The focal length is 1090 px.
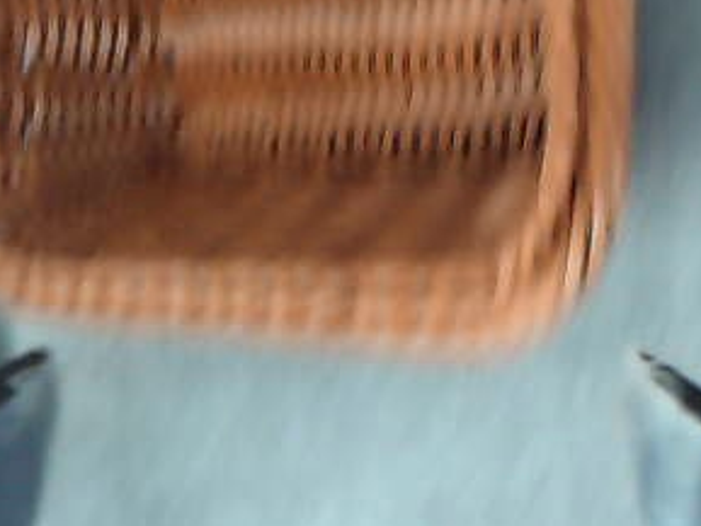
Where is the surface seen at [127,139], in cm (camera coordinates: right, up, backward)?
(-6.4, 3.5, -31.0)

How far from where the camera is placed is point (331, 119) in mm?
289

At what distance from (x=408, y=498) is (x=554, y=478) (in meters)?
0.043

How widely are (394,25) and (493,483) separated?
0.389ft

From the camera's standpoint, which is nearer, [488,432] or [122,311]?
[122,311]

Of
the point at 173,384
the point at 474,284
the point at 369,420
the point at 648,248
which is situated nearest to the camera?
the point at 474,284

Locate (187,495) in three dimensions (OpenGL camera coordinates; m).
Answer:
(-0.049, -0.070, -0.340)

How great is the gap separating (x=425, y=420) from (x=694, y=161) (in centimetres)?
9.7

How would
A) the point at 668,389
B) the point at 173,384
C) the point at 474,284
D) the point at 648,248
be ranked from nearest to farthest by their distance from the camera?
the point at 668,389
the point at 474,284
the point at 648,248
the point at 173,384

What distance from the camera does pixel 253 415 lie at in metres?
0.323

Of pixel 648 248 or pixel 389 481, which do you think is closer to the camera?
pixel 648 248

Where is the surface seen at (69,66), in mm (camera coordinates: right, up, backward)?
(-77, 54, -295)

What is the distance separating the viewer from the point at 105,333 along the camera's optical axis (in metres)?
0.358

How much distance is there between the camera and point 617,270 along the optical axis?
0.256m

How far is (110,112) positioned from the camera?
1.002ft

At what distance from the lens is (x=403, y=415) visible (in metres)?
0.293

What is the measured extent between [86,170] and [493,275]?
141 mm

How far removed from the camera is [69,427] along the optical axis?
0.370m

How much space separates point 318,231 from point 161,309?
3.9cm

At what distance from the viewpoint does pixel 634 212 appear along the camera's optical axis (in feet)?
0.830

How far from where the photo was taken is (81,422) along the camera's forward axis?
1.199 ft

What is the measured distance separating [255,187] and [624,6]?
5.03 inches

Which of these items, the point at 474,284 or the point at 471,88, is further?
the point at 471,88
